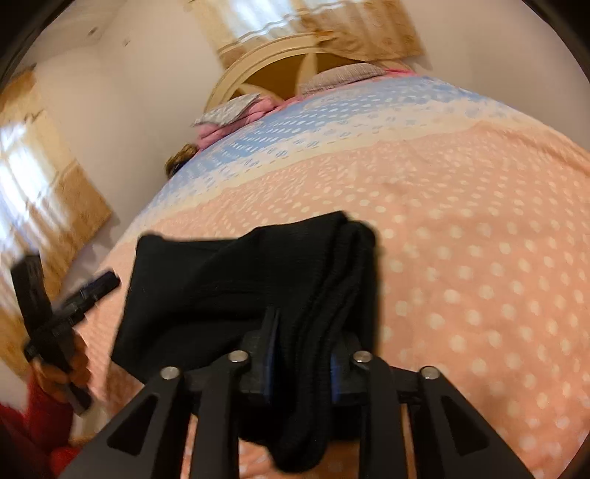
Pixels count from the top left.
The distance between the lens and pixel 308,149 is fifteen inches.
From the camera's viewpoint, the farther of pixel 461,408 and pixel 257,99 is pixel 257,99.
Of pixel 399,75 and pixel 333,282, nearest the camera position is pixel 333,282.
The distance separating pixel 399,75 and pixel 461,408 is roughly fifty-seven inches.
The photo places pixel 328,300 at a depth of five inches.
